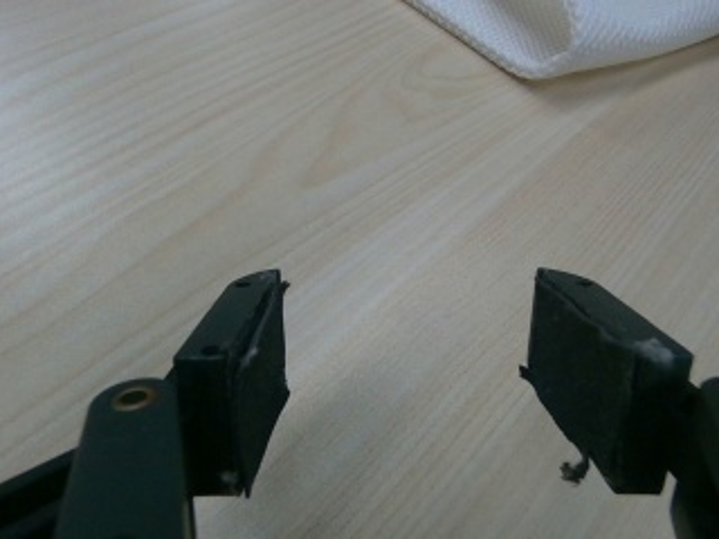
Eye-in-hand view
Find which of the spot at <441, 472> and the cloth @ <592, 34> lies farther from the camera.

the cloth @ <592, 34>

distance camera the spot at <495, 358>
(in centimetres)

14.5 centimeters

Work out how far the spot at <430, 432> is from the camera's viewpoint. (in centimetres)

13.0 centimeters

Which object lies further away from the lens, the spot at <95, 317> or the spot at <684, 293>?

the spot at <684, 293>

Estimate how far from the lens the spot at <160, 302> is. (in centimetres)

14.5 centimeters

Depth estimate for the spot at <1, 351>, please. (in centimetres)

13.2 centimeters

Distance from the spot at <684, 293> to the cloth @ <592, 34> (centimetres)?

12.7 centimeters

